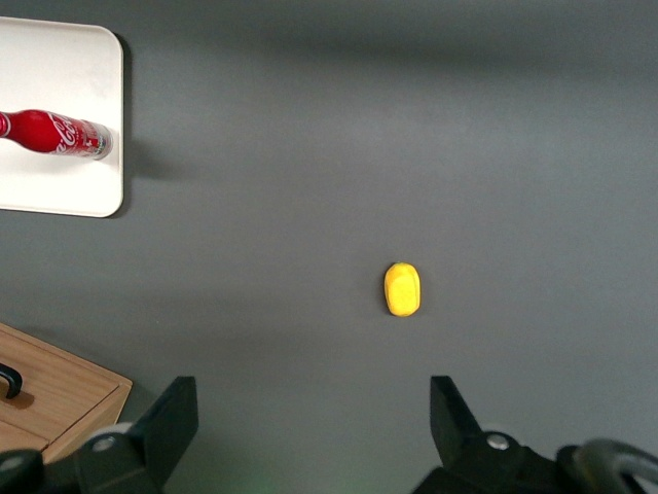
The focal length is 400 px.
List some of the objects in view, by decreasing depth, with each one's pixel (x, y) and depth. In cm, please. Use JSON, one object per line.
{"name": "yellow computer mouse", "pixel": [402, 292], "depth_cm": 57.0}
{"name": "white tray", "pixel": [72, 70], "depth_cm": 56.0}
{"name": "wooden drawer box", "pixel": [64, 397], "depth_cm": 53.7}
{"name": "red Coca-Cola bottle", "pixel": [37, 131], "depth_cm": 44.4}

